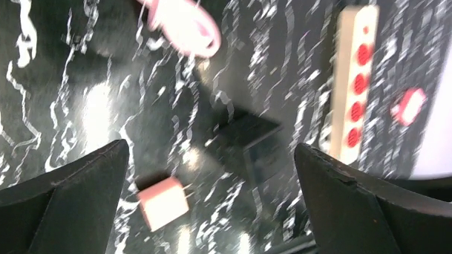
Would the power strip at (357, 21) sit on the right once the photo is rotated through 180 degrees?
Answer: No
Would you agree or disagree with calling it a mistake to say the small pink-and-white block at (164, 203) is left of the gripper from the camera's view?
Answer: Disagree
If a tape measure were stretched from the small pink-and-white block at (164, 203) to the power strip at (357, 21), which way would it unroll in the image, right or left?
Answer: Right
